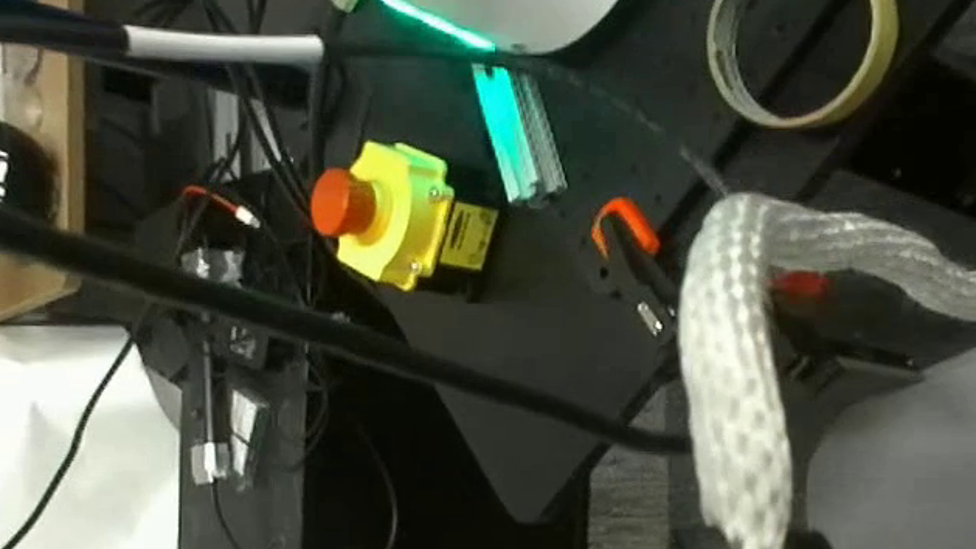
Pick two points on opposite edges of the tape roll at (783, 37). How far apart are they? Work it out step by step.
True size ~ 9.4 cm
Edge pixels: (708, 63), (894, 0)
Size in pixels = sqrt((894 - 708)**2 + (63 - 0)**2) = 196 px
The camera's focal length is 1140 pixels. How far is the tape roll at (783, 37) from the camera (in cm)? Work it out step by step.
Distance from the camera = focal length * true size / size in pixels = 1140 * 9.4 / 196 = 54.7 cm
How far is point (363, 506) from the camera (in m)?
1.392
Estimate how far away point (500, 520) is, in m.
1.559
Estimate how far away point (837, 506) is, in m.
0.790
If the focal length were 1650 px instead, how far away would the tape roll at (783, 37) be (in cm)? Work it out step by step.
Distance from the camera = focal length * true size / size in pixels = 1650 * 9.4 / 196 = 79.1 cm
